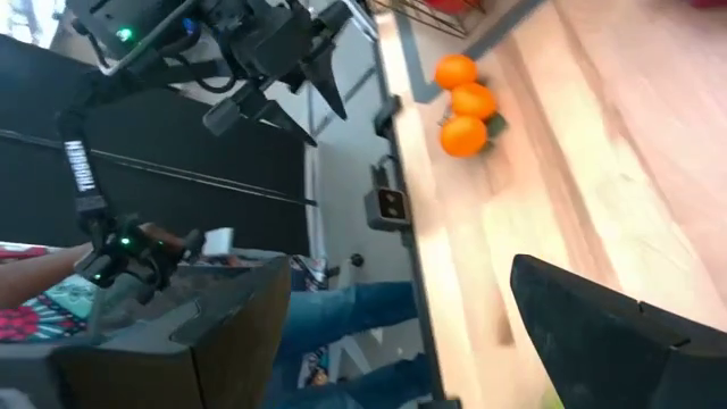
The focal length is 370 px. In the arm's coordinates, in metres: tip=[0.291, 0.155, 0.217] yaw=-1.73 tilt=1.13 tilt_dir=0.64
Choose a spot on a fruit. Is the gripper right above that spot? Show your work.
Fruit: at (456, 73)
Where the gripper would land: (682, 301)
Offset right in the image ≈ -0.121 m
Offset up in the image ≈ 0.228 m
Image right, in the arm's axes = (cos(yaw), sin(yaw)) = (cos(-1.73), sin(-1.73)) = (-0.159, -0.987)
Image up, in the arm's axes = (-sin(yaw), cos(yaw)) = (0.987, -0.159)
Move = offset right × image right + offset up × image up = -0.121 × (-0.159, -0.987) + 0.228 × (0.987, -0.159) = (0.244, 0.083) m
New position = tip + move = (0.291, 0.155) + (0.244, 0.083) = (0.535, 0.238) m
Length of the move = √(0.244² + 0.083²) = 0.258 m
Lined up (within 0.02 m)? 0.258 ≥ 0.02, so no
